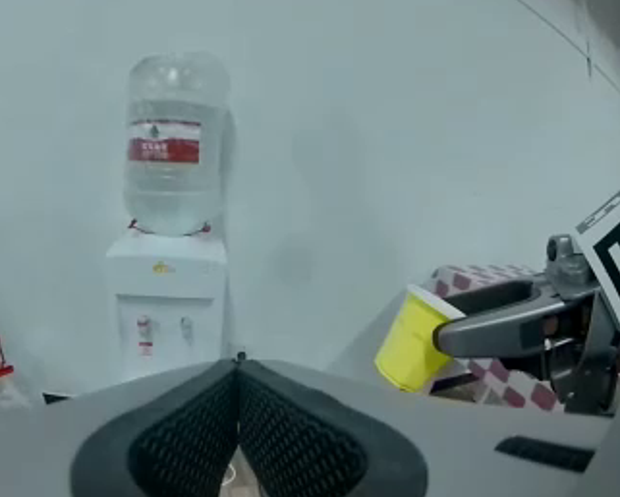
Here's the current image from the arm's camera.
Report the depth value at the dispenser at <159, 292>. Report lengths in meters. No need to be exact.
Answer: 0.61 m.
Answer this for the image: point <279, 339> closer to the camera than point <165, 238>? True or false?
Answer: False.
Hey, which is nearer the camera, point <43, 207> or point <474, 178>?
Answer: Point <43, 207>.
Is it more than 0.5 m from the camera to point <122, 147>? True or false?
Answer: True.
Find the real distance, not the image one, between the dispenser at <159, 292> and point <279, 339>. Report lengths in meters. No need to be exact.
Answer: 0.58 m.
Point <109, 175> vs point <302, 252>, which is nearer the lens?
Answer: Point <109, 175>.
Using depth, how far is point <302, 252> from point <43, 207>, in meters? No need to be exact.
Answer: 0.88 m.
